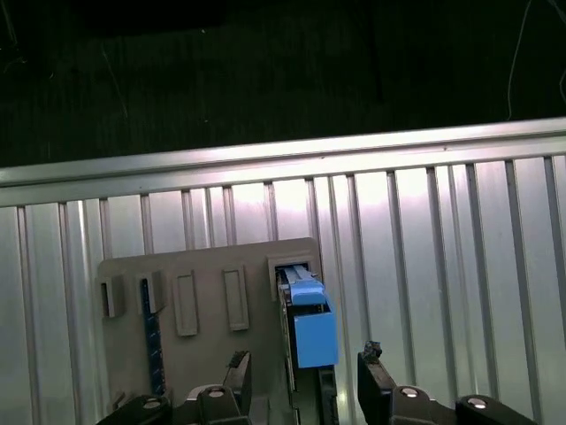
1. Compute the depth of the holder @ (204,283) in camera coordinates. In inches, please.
12.7 in.
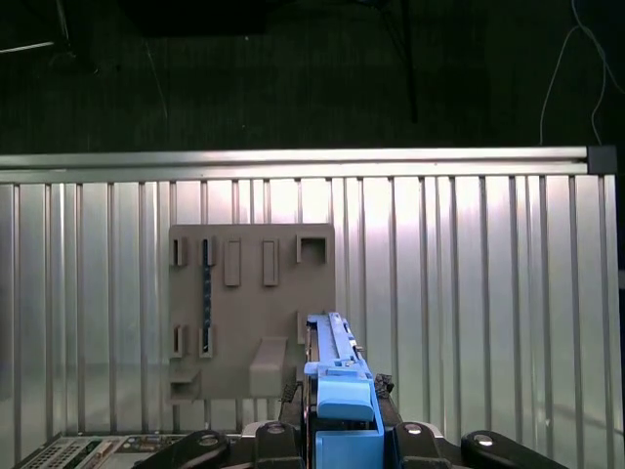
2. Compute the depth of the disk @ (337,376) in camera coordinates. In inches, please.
5.4 in.
